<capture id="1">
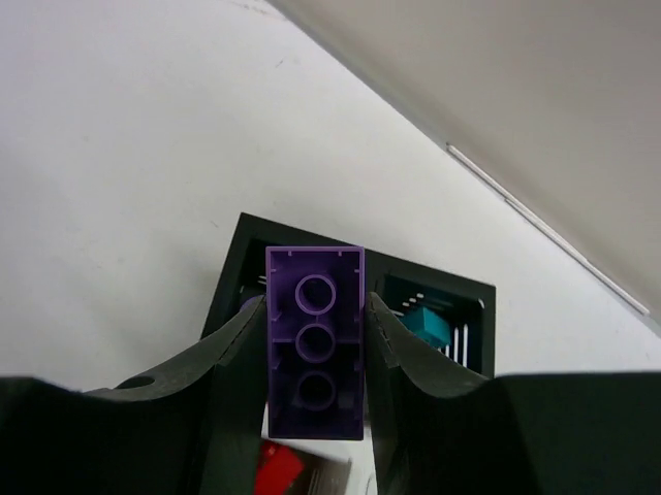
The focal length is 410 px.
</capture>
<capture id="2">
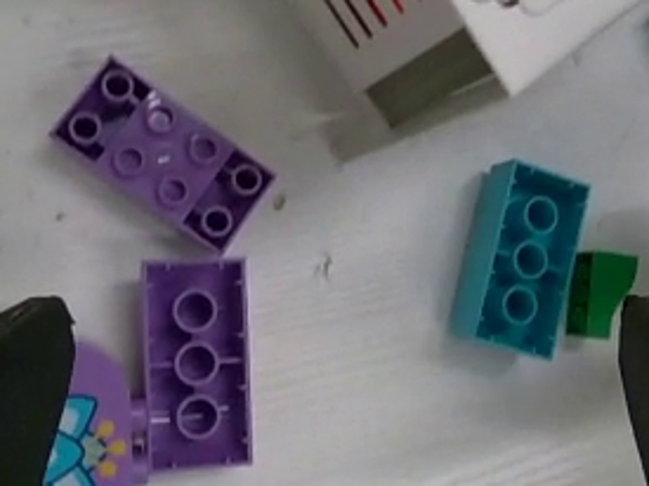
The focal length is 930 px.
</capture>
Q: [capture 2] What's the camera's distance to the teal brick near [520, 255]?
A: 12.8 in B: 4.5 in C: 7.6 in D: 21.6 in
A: A
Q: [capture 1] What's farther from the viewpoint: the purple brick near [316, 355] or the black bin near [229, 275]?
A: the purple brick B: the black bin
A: B
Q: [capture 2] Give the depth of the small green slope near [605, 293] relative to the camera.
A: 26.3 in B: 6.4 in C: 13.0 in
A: C
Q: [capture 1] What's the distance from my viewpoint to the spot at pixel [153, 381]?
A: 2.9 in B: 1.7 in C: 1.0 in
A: A
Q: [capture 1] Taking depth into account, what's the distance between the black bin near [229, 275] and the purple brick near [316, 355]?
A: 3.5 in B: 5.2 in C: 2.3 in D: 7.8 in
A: B
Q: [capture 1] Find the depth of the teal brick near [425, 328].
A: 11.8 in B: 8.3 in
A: A
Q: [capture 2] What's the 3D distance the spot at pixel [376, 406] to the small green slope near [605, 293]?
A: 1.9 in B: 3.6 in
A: B
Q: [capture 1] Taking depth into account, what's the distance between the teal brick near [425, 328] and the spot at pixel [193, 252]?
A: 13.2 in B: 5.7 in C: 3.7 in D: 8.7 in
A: D
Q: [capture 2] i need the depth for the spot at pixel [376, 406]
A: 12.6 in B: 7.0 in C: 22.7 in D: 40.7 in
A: A
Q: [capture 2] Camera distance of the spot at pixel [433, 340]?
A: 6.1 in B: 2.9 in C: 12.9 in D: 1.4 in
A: C
